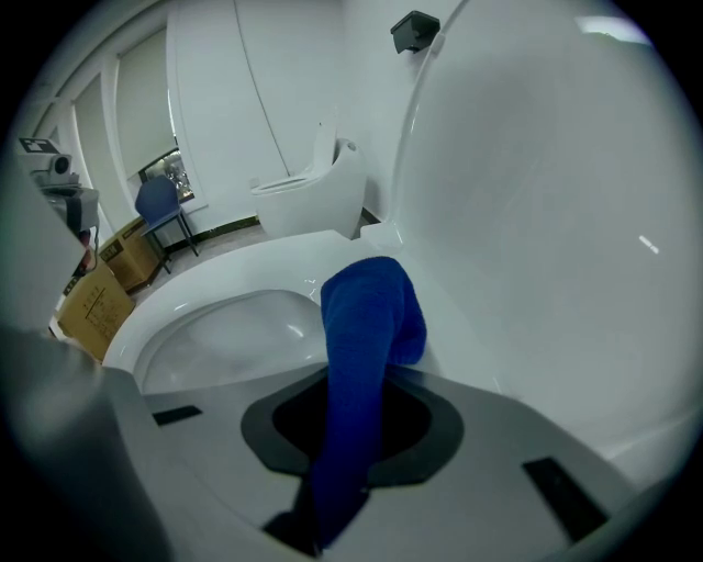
Compute the depth of the surface at (392, 204) in camera coordinates. Use millimetres. Roughly is fine. Digits only.
Answer: 231
At what distance from the camera does the surface at (334, 368) appear (millimetres)? Roughly is fine. Digits only.
Answer: 77
What is the distance between the camera and the surface at (317, 226) (millimetres)? Roughly is fine. Digits only.
Answer: 896
For my depth test, please say which of the surface at (399, 302) and the surface at (374, 416) is the farther object.
Answer: surface at (399, 302)
The surface at (458, 353) is how far from the camera (millimetres)? Roughly is fine. Digits only.
Answer: 108
What's the as-the-crow-flies distance from the surface at (392, 204) to the surface at (458, 353) (millimetres)? Roughly is fine. Digits only.
Answer: 212
In this photo, does the surface at (479, 329) lie less than 67 mm from the point the shot was taken from?
Answer: no
